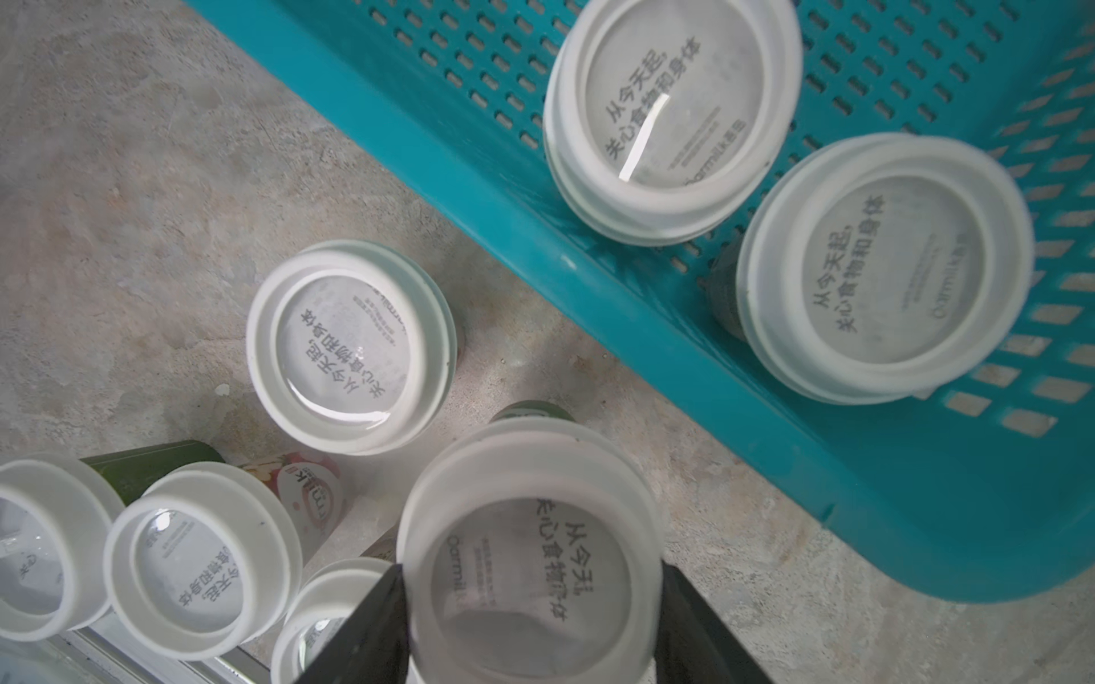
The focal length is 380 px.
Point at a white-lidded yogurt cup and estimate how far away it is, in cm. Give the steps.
Position in the image: (351, 329)
Endpoints: (247, 336), (455, 357)
Size in pixels = sqrt((455 - 247)^2 + (357 - 336)^2) = 209 px
Actual size ≈ 7.2 cm
Distance from the camera = focal length * actual size / size in pixels = 380 * 7.2 / 209 = 13.1 cm
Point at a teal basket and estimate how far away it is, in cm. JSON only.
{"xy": [948, 480], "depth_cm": 10.8}
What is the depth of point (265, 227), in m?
0.212
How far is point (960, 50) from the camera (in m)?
0.165
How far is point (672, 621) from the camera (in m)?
0.079
